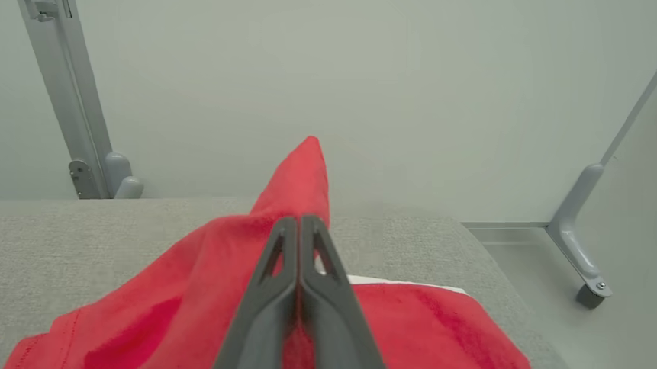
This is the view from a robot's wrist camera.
Depth reading at the spot at pixel (226, 97) (inches)? No need to be exact. Digits only. -> 25
Distance of the spot at pixel (226, 31) from the lens (inches)? No need to be exact. Digits only. -> 22
From this vantage point, how far off is the spot at pixel (426, 22) (inches)? No need to be exact. Digits only. -> 24
